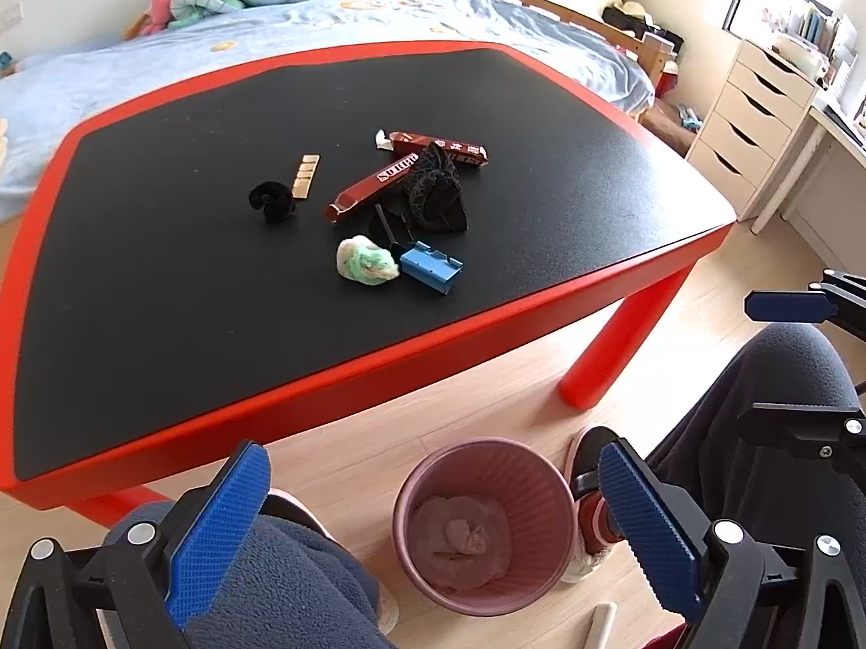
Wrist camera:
If you were moving the black scrunchie instead, would you move it right or left, as the camera sees it, to put it dead centre?
Right

Sweeping the black scrunchie farther from the blue clip: fingers go on which side of the black scrunchie, left or right, in the camera view?
Right

